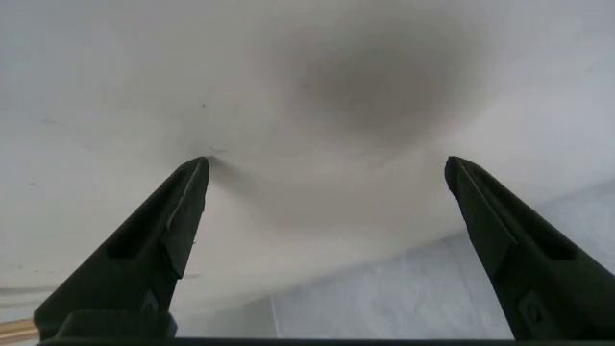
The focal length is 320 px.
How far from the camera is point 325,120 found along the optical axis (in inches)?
4.70

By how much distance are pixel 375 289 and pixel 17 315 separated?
0.656m

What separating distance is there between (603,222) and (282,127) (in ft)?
2.117

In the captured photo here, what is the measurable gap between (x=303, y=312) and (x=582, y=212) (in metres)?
0.684

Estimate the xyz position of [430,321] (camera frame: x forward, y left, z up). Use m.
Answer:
(0.666, -0.266, -0.318)

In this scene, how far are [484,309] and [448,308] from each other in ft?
0.226

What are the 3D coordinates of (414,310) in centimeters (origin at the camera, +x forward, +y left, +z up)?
(69.1, -24.1, -30.6)

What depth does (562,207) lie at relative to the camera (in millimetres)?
548

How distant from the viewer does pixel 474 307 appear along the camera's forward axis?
616mm

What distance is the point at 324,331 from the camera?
0.833 meters

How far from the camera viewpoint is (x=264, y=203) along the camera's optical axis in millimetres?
186

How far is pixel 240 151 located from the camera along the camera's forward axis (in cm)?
12.7

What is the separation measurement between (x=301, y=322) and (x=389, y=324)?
0.277m

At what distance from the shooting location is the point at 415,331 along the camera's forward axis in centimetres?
68.2

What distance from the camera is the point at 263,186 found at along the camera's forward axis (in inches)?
6.52

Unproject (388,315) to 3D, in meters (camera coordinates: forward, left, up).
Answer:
(0.727, -0.193, -0.333)

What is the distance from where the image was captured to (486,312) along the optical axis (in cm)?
60.1
